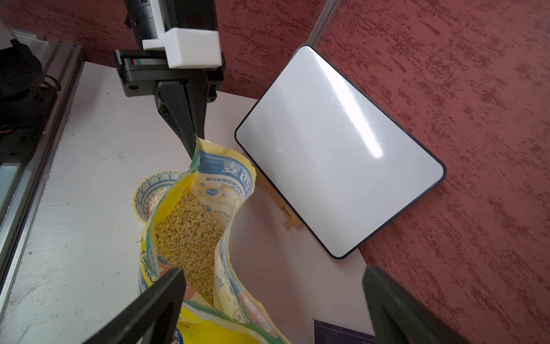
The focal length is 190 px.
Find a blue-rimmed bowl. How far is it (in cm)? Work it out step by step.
Pixel: (159, 182)
Opposite edges: (136, 213), (166, 171)
Apparent size = √((166 - 136)² + (213 - 171)²) = 52 px
Physical size ≈ 10.0 cm
Depth = focal length · physical size / apparent size = 190 · 10.0 / 52 = 36.5 cm
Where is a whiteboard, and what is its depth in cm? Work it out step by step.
Pixel: (348, 168)
Opposite edges: (260, 97), (395, 216)
Apparent size = √((395 - 260)² + (216 - 97)²) = 180 px
Physical size ≈ 41.4 cm
Depth = focal length · physical size / apparent size = 190 · 41.4 / 180 = 43.7 cm
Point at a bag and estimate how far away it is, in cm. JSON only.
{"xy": [207, 176], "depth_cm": 22.7}
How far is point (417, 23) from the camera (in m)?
0.478
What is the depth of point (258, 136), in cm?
52.5
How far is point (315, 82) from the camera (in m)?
0.465
